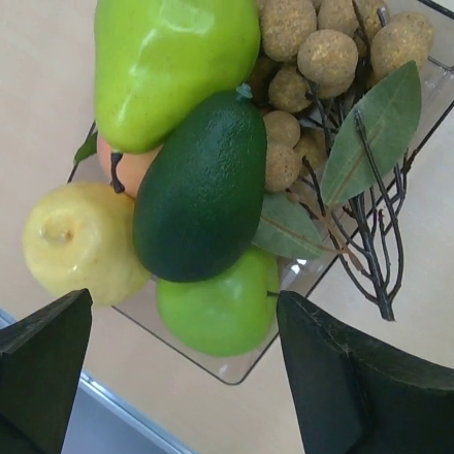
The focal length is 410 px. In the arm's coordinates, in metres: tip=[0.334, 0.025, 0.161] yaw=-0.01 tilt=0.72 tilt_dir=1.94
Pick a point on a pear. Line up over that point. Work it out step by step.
Pear: at (165, 62)
Going straight down, the gripper lands at: (214, 268)
Error right in the picture ≈ -0.018 m
Error up in the picture ≈ 0.088 m
Picture right, in the arm's axes = (cos(yaw), sin(yaw)) = (cos(-0.01), sin(-0.01)) = (1.000, -0.010)
Picture up, in the arm's axes = (-sin(yaw), cos(yaw)) = (0.010, 1.000)
Move = error right × picture right + error up × picture up = -0.018 × (1.000, -0.010) + 0.088 × (0.010, 1.000) = (-0.017, 0.088) m
New position = tip + move = (0.334, 0.025) + (-0.017, 0.088) = (0.317, 0.113) m
Length of the move = √((-0.017)² + 0.088²) = 0.090 m
Already lined up (within 0.02 m)? 0.090 ≥ 0.02, so no
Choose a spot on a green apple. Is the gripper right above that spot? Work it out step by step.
Green apple: at (217, 310)
Going straight down, the gripper lands at: (214, 268)
Error right in the picture ≈ -0.008 m
Error up in the picture ≈ -0.034 m
Picture right, in the arm's axes = (cos(yaw), sin(yaw)) = (cos(-0.01), sin(-0.01)) = (1.000, -0.010)
Picture up, in the arm's axes = (-sin(yaw), cos(yaw)) = (0.010, 1.000)
Move = error right × picture right + error up × picture up = -0.008 × (1.000, -0.010) + (-0.034) × (0.010, 1.000) = (-0.008, -0.034) m
New position = tip + move = (0.334, 0.025) + (-0.008, -0.034) = (0.326, -0.009) m
Length of the move = √((-0.008)² + (-0.034)²) = 0.035 m
Lined up (within 0.02 m)? 0.035 ≥ 0.02, so no
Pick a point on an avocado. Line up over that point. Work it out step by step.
Avocado: at (201, 191)
Going straight down, the gripper lands at: (214, 268)
Error right in the picture ≈ -0.001 m
Error up in the picture ≈ 0.036 m
Picture right, in the arm's axes = (cos(yaw), sin(yaw)) = (cos(-0.01), sin(-0.01)) = (1.000, -0.010)
Picture up, in the arm's axes = (-sin(yaw), cos(yaw)) = (0.010, 1.000)
Move = error right × picture right + error up × picture up = -0.001 × (1.000, -0.010) + 0.036 × (0.010, 1.000) = (-0.001, 0.036) m
New position = tip + move = (0.334, 0.025) + (-0.001, 0.036) = (0.333, 0.061) m
Length of the move = √((-0.001)² + 0.036²) = 0.036 m
Already lined up (within 0.02 m)? 0.036 ≥ 0.02, so no
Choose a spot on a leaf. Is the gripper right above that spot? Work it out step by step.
Leaf: at (373, 129)
Going straight down, the gripper lands at: (214, 268)
Error right in the picture ≈ 0.065 m
Error up in the picture ≈ 0.062 m
Picture right, in the arm's axes = (cos(yaw), sin(yaw)) = (cos(-0.01), sin(-0.01)) = (1.000, -0.010)
Picture up, in the arm's axes = (-sin(yaw), cos(yaw)) = (0.010, 1.000)
Move = error right × picture right + error up × picture up = 0.065 × (1.000, -0.010) + 0.062 × (0.010, 1.000) = (0.066, 0.061) m
New position = tip + move = (0.334, 0.025) + (0.066, 0.061) = (0.400, 0.086) m
Length of the move = √(0.066² + 0.061²) = 0.090 m
Lined up (within 0.02 m)? 0.090 ≥ 0.02, so no
